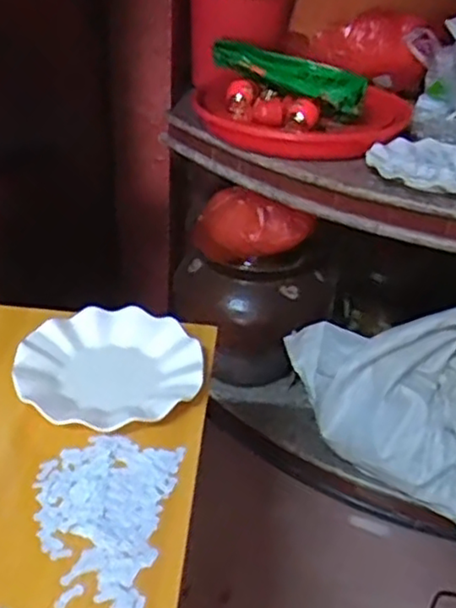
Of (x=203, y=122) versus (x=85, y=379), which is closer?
(x=85, y=379)

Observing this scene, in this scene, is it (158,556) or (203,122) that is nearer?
(158,556)

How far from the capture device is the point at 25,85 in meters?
1.30

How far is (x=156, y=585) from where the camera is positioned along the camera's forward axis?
0.50 m

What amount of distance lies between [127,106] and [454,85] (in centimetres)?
58.3

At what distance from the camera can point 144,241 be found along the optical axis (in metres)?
1.44

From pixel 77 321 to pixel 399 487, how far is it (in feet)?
2.08

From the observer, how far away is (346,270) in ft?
4.72

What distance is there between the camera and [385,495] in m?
1.21

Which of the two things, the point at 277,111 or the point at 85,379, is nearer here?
the point at 85,379

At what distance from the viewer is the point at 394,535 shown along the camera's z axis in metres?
1.19

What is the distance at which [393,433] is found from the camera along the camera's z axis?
1.09 meters

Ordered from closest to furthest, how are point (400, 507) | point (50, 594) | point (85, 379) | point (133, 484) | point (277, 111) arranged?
point (50, 594)
point (133, 484)
point (85, 379)
point (277, 111)
point (400, 507)

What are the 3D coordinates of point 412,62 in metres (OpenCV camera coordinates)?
(0.324, -0.425, 1.164)

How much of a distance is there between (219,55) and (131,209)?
0.39m

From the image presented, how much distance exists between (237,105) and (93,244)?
0.54m

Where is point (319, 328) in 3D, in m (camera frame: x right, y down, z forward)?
(0.166, 0.043, 1.228)

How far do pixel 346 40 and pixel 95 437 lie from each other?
92.0 cm

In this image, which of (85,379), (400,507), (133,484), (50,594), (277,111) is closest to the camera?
(50,594)

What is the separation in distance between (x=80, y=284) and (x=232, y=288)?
437mm

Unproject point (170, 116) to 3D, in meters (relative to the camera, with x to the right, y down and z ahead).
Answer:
(-0.105, -0.340, 1.201)

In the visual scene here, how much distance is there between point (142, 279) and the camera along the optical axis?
4.932ft

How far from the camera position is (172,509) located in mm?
564
